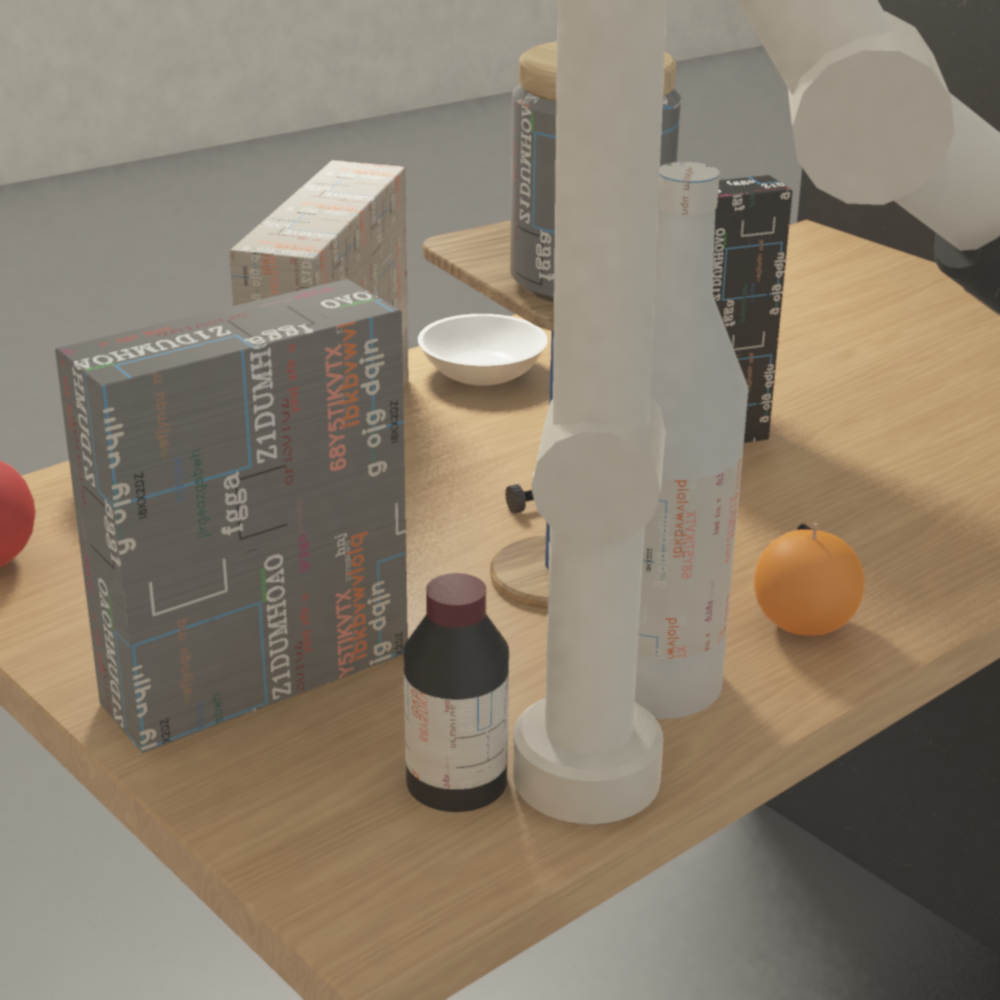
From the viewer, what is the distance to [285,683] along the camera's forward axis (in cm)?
94.9

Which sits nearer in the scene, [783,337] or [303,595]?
[303,595]

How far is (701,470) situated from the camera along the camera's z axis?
87.0 centimetres

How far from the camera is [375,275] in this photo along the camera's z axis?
3.984 ft

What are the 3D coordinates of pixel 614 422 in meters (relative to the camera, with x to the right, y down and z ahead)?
(0.052, -0.035, 0.767)

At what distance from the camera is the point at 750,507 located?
1157mm

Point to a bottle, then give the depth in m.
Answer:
[692, 459], 0.865 m

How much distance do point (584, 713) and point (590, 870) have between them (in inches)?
3.01

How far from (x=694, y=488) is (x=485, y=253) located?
0.673ft

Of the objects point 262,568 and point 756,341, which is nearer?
point 262,568

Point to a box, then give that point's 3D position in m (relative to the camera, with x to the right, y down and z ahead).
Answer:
[239, 505], at (-0.135, 0.003, 0.881)

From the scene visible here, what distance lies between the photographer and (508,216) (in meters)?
3.81

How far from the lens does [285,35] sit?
4250 millimetres

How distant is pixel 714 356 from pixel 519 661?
23.5 cm

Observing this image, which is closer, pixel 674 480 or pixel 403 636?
pixel 674 480

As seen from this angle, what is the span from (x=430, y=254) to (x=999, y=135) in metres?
0.40

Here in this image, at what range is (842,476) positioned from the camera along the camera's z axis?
119.8 centimetres

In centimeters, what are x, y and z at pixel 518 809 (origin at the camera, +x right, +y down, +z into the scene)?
(0.9, 15.9, 87.2)

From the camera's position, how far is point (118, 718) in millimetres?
927
